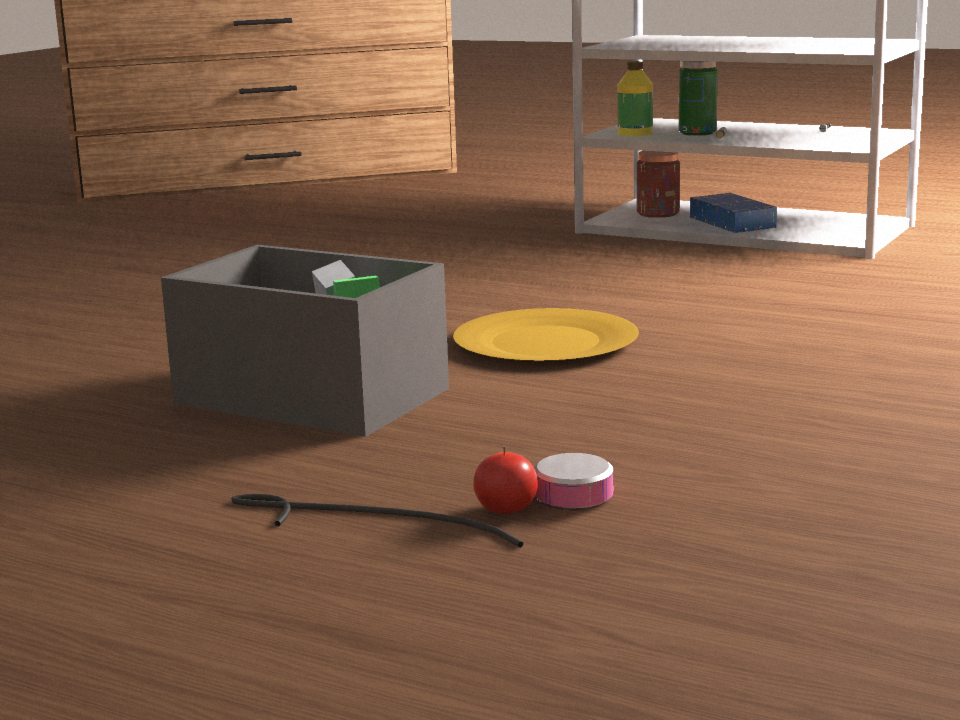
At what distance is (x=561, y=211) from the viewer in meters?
3.03

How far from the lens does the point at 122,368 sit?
2081mm

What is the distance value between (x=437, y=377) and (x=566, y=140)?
6.906 feet

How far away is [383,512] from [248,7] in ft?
6.53

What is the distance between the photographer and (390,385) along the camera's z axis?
1.82 meters

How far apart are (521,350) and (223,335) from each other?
1.476 feet

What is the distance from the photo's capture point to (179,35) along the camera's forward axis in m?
3.23

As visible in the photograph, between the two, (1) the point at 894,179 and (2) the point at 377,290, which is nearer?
(2) the point at 377,290

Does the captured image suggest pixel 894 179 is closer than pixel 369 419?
No

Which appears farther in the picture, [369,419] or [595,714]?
[369,419]

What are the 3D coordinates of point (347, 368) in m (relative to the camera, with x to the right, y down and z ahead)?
(-0.159, 0.010, 1.766)

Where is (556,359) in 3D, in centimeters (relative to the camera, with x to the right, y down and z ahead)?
(10.4, -0.1, 200.2)

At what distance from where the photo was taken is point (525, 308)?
2317mm

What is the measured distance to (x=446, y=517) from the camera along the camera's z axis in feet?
5.00

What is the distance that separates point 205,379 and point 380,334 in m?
0.26

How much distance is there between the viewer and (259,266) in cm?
203.3

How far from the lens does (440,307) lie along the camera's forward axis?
190.2cm

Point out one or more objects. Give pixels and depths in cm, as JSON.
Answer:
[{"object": "can", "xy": [574, 481], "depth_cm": 153.5}]
